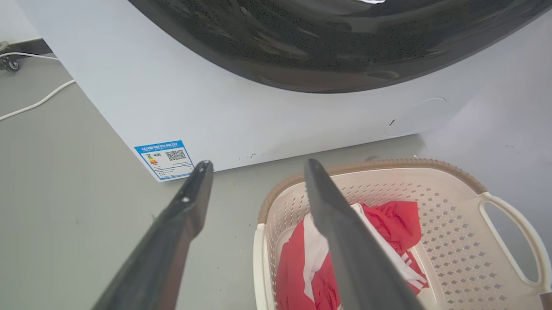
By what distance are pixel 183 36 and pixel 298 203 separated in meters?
0.258

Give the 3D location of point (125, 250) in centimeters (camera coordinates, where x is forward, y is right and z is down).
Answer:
(40.0, -26.9, 17.1)

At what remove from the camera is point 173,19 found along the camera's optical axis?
0.181 meters

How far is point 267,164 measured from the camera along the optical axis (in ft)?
1.627

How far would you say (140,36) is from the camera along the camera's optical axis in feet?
0.691

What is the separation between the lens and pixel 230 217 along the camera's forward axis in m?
0.435

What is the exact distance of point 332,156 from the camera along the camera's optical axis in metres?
0.507

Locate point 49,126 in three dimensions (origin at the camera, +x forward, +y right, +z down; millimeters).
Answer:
(566, -598, -76)

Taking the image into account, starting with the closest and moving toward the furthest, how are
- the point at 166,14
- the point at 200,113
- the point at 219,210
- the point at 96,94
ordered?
the point at 166,14, the point at 96,94, the point at 200,113, the point at 219,210

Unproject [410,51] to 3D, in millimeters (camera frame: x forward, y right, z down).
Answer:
(254, 146, -113)

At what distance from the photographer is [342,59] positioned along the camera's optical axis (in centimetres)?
24.9

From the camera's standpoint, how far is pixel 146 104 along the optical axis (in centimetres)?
28.3

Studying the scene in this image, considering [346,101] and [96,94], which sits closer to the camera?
[96,94]

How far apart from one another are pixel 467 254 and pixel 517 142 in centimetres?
40.3

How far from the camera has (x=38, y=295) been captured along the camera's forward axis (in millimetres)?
355

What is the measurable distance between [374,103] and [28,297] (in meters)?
0.675

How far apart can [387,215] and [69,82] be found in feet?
2.979

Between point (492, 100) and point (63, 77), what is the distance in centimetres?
125.2

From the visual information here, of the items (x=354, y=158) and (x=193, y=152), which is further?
(x=354, y=158)

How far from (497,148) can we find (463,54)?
0.412m

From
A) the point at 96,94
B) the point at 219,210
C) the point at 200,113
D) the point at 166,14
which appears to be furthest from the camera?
the point at 219,210

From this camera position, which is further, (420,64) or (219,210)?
(219,210)

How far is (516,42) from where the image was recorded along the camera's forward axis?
33.7cm
